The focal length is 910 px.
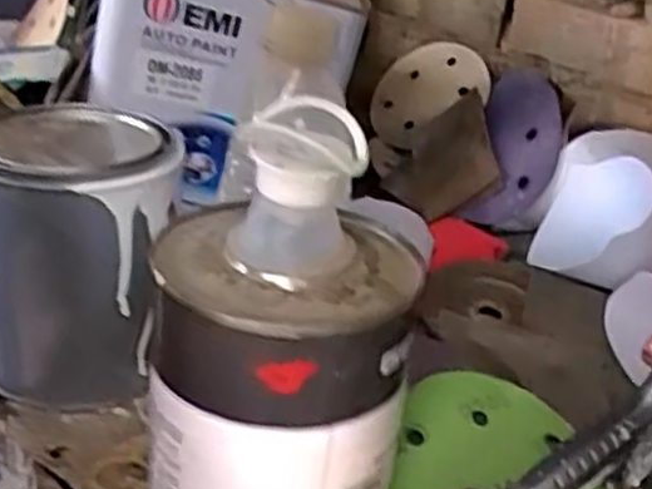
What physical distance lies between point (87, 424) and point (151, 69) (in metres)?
0.25

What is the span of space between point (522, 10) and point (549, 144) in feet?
0.62

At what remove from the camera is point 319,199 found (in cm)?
31.7

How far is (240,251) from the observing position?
0.33 metres

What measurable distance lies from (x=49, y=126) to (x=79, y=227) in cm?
6.5

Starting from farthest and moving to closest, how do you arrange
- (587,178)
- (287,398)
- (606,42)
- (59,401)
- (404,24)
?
(404,24) → (606,42) → (587,178) → (59,401) → (287,398)

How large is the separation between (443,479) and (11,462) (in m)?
0.22

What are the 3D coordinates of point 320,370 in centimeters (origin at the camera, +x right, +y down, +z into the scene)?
(-0.2, 4.2, 30.7)

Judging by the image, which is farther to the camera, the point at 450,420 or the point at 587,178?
the point at 587,178

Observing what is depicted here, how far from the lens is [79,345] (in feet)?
1.64

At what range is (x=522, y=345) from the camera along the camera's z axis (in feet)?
1.77

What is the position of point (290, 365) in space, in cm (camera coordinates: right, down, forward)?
(-1.2, 4.0, 30.5)

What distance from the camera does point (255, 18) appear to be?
1.971 ft

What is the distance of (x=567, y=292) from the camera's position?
601mm

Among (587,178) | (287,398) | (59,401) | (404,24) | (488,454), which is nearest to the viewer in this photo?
(287,398)

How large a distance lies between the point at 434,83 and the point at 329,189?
600 mm

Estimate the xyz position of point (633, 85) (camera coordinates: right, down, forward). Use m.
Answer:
(0.256, -0.132, 0.743)

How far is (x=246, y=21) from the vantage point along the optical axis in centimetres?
60.4

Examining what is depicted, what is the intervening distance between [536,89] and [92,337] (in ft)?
1.50

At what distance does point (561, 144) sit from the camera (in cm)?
68.9

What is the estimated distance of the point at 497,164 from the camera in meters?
0.74

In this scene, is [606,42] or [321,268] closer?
[321,268]

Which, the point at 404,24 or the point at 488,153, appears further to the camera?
the point at 404,24
